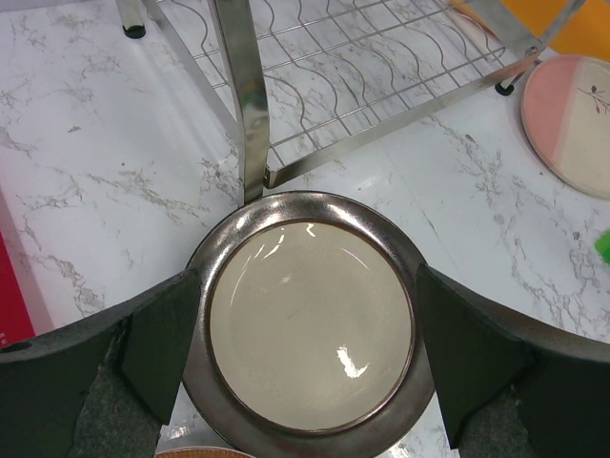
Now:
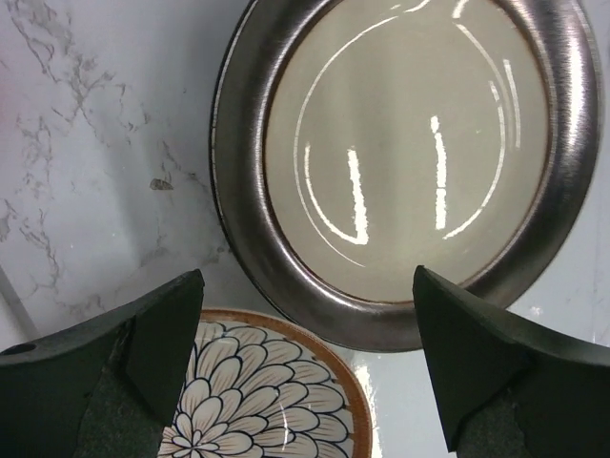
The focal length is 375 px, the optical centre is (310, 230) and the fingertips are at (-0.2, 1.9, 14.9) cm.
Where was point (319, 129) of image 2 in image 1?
[242, 308]
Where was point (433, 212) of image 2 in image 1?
[337, 361]
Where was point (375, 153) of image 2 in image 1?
[284, 321]
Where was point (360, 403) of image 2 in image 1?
out of view
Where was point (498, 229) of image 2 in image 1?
[390, 372]
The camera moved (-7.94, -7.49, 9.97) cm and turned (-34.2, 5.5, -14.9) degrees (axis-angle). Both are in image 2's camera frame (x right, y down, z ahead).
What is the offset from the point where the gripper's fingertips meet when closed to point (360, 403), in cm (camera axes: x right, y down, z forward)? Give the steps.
Match in image 1: out of view, so can't triangulate
Depth by eye ≈ 21.1 cm
Right of the camera = (x - centre x) · depth / focal length = (360 - 310) · 21.1 / 375 = 2.8 cm
Down from the camera = (y - centre y) · depth / focal length = (403 - 230) · 21.1 / 375 = 9.7 cm
From the fingertips = (right, down, depth) - fingertips = (2.8, 9.7, 21.1) - (-0.2, 1.9, 14.9) = (3.0, 7.8, 6.2) cm
Between the fingers? no
